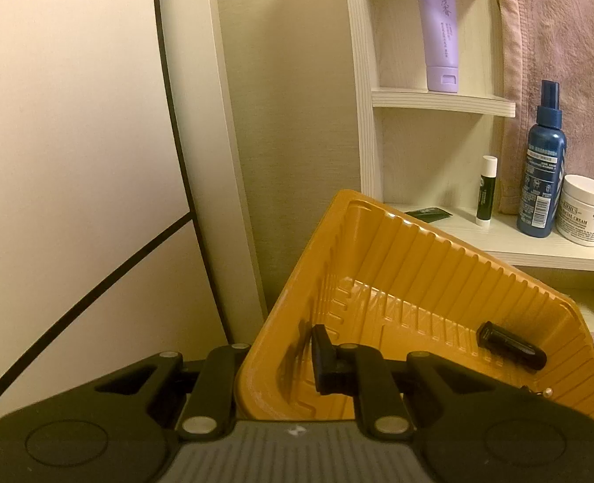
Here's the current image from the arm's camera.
Tell me which of the black tube at pixel (512,345) and the surface at (205,66) sits nearer to the lens. Tell me briefly. -> I'd say the black tube at pixel (512,345).
Need depth of the purple tube at pixel (439,30) from the camera. Give it in cm. Tell me briefly. -> The depth is 22.6cm.
Between the surface at (526,109) and the surface at (218,279), which is nearer the lens? Tell me briefly. -> I'd say the surface at (526,109).
what's the gap in depth from the surface at (103,197) to the surface at (209,181)
Give it in cm. Tell me briefly. -> The surface at (209,181) is farther by 11.6cm.
Tell me which of the surface at (342,148) and the orange plastic tray at pixel (415,254) sits nearer to the lens. Tell me briefly. -> I'd say the orange plastic tray at pixel (415,254).
Distance of the surface at (134,63) from the lens? Give it in cm. Tell me briefly. -> Looks like 29.0cm.
How far is the lip balm at pixel (486,191) from where the picture was taken? Give it in cm. Tell me briefly. -> Around 29.1cm.
